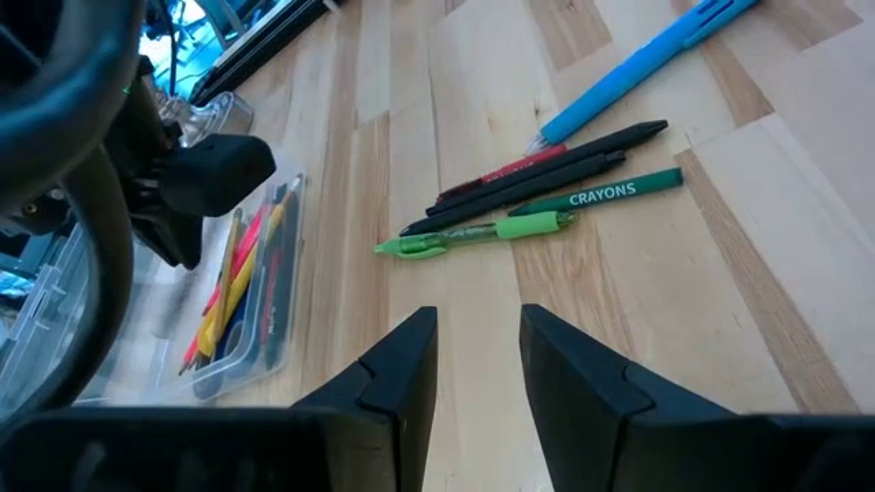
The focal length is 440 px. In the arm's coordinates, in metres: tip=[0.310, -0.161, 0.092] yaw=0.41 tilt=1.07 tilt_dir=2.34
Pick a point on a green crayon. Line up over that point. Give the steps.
Green crayon: at (600, 194)
Spot straight below the gripper: (598, 418)
Error right in the image ≈ 0.025 m
Error up in the image ≈ 0.103 m
Image right, in the arm's axes = (cos(yaw), sin(yaw)) = (cos(0.41), sin(0.41)) = (0.917, 0.399)
Image up, in the arm's axes = (-sin(yaw), cos(yaw)) = (-0.399, 0.917)
Move = error right × image right + error up × image up = 0.025 × (0.917, 0.399) + 0.103 × (-0.399, 0.917) = (-0.018, 0.104) m
New position = tip + move = (0.310, -0.161) + (-0.018, 0.104) = (0.292, -0.057) m
Distance to move = √((-0.018)² + 0.104²) = 0.106 m
Lined up before the move (within 0.02 m)? 0.106 ≥ 0.02, so no
